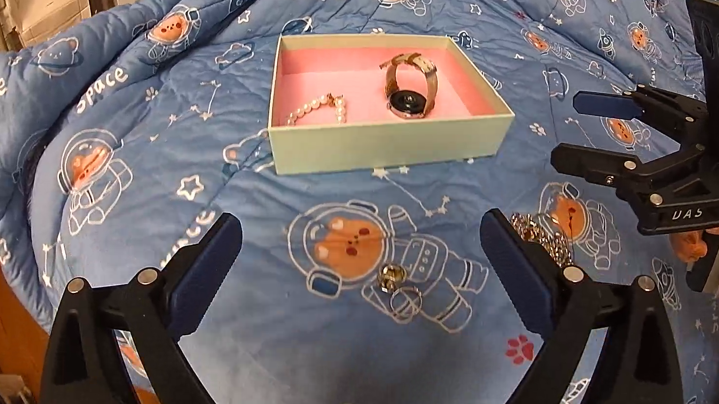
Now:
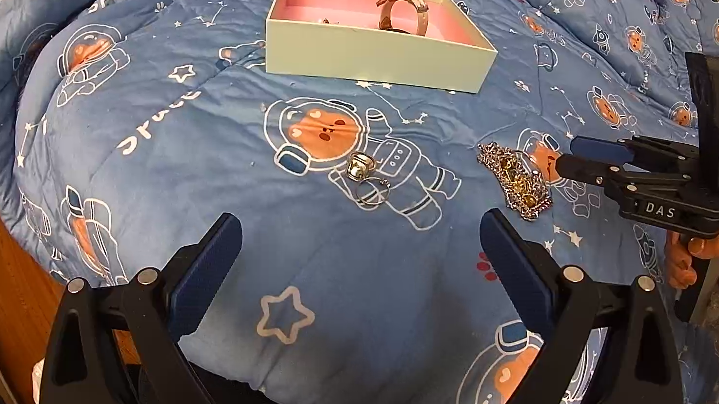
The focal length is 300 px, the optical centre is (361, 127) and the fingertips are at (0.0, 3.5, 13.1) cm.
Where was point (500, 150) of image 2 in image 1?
[523, 220]
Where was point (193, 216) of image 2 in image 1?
[244, 357]
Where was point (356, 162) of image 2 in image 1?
[386, 273]
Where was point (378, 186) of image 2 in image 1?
[410, 295]
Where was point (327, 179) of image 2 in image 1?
[360, 296]
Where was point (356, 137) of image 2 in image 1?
[382, 245]
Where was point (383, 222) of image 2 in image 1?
[419, 332]
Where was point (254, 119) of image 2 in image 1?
[277, 241]
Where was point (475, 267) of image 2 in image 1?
[505, 355]
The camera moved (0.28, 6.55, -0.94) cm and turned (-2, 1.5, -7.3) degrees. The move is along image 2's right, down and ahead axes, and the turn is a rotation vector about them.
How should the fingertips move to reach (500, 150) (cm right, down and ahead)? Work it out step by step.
Match in image 1: (523, 220)
Lens distortion: too large to triangulate
Depth ≈ 22.7 cm
Right of the camera ≈ 11.4 cm
Down from the camera ≈ 1.9 cm
From the fingertips = (right, down, depth) - fingertips = (11.4, 1.9, 22.7) - (0.0, 3.5, 13.1) = (11.4, -1.6, 9.6) cm
Between the fingers? no
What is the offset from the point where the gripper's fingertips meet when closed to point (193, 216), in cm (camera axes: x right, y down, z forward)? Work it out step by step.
Match in image 1: (244, 357)
Lens distortion: too large to triangulate
Depth ≈ 13.1 cm
Right of the camera ≈ -8.6 cm
Down from the camera ≈ 4.6 cm
From the fingertips = (right, down, depth) - fingertips = (-8.6, 4.6, 13.1) - (0.0, 3.5, 13.1) = (-8.6, 1.1, 0.0) cm
Between the fingers? no
